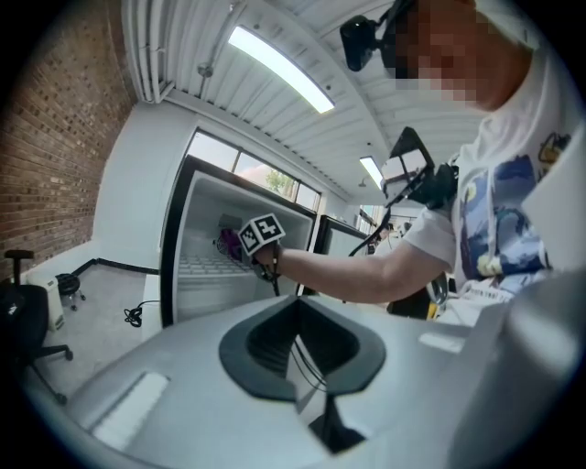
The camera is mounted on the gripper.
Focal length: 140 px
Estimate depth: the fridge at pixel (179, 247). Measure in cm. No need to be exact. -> Approximately 18 centimetres.
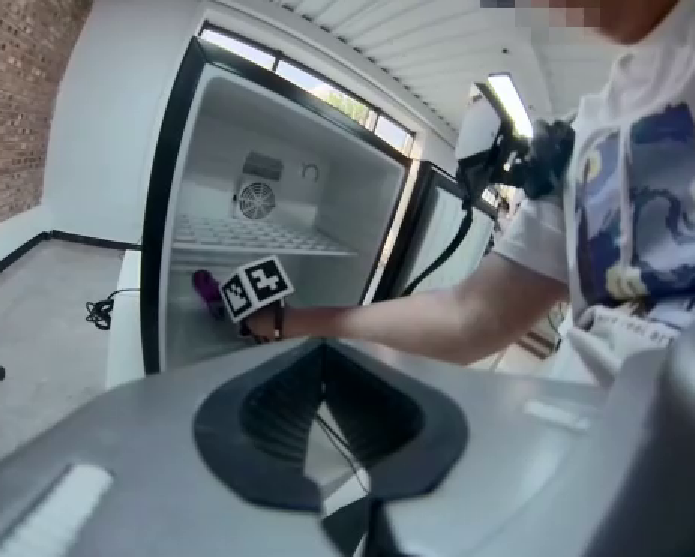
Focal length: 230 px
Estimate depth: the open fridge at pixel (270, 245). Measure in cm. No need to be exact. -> Approximately 33 centimetres.
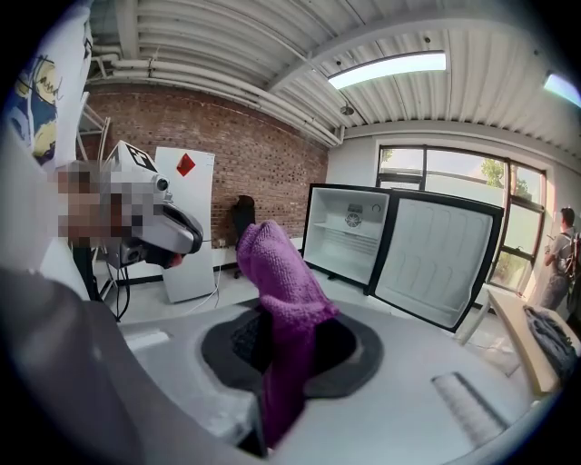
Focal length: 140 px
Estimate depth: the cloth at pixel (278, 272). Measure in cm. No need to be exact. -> Approximately 9 centimetres.
